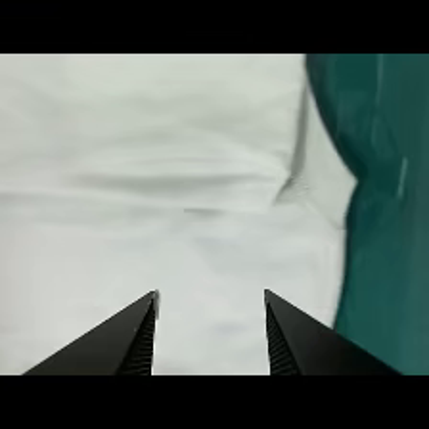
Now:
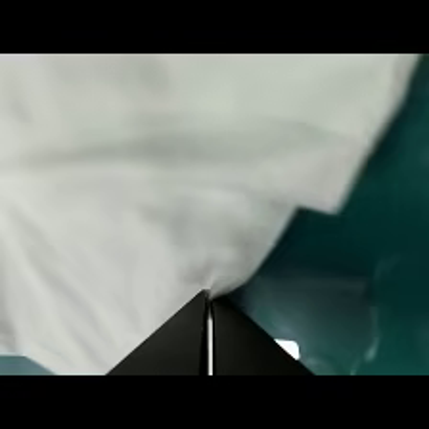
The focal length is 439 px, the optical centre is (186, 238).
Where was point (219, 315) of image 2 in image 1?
on the gripper
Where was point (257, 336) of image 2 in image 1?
on the gripper
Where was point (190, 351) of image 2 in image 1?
on the gripper
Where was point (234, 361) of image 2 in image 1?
on the gripper
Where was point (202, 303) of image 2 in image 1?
on the gripper
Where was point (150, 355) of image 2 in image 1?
on the gripper
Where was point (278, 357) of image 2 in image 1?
on the gripper
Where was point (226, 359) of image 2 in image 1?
on the gripper
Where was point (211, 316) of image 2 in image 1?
on the gripper
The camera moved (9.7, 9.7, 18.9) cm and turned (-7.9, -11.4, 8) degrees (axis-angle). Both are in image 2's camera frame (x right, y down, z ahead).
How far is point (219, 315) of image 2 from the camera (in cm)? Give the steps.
Same point in image 1: it moves with the camera, so can't triangulate
Estimated depth ~ 14.5 cm
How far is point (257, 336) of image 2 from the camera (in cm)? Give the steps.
Same point in image 1: it moves with the camera, so can't triangulate
Estimated depth ~ 12.6 cm
